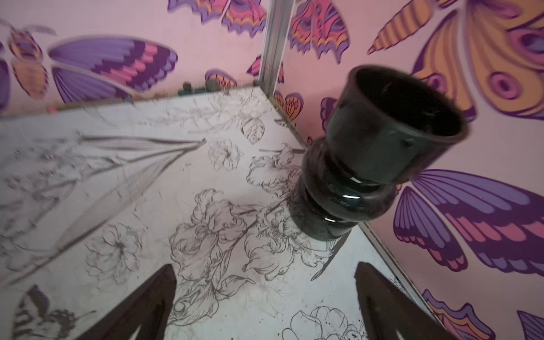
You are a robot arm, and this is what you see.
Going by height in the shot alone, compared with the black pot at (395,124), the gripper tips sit lower.
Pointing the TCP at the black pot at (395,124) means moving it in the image up.
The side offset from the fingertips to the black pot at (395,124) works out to 8.1 cm right.
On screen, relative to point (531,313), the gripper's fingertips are higher.
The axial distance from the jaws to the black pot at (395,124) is 5.8 cm.
